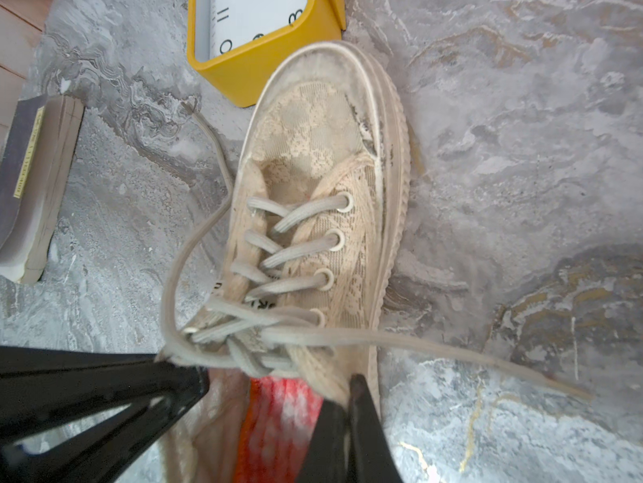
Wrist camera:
[request] Someone who gets it wrong says the yellow clock @ column 245, row 36 is on which side of the gripper in the camera view, left or right?
[A] right
[B] left
[reply] A
[request] A rangefinder aimed at the shoelace @ column 240, row 317 accidentally measured the yellow clock @ column 245, row 36 instead. Is the resulting reading for the shoelace @ column 240, row 317 too high or too low?
[A] too high
[B] too low
[reply] A
[request] If the rule is 'grab the yellow clock @ column 245, row 36 unless it is closer to the camera than the shoelace @ column 240, row 317', should the yellow clock @ column 245, row 36 be grabbed?
[A] no
[B] yes
[reply] B
